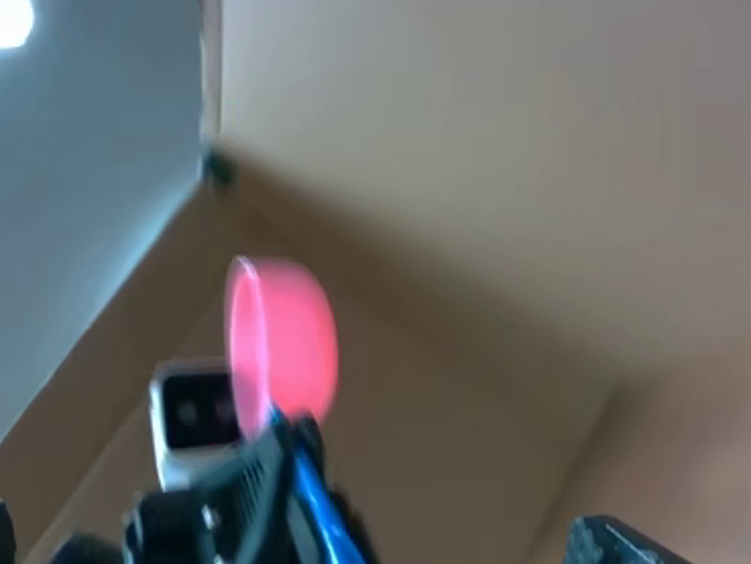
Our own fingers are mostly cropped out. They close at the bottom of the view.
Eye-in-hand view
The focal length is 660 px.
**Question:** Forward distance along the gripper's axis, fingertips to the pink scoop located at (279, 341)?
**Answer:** About 0.139m

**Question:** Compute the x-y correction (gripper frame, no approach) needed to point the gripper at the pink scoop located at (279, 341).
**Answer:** Left by 0.008m / down by 0.041m

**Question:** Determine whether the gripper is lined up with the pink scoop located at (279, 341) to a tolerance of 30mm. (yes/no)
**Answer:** No

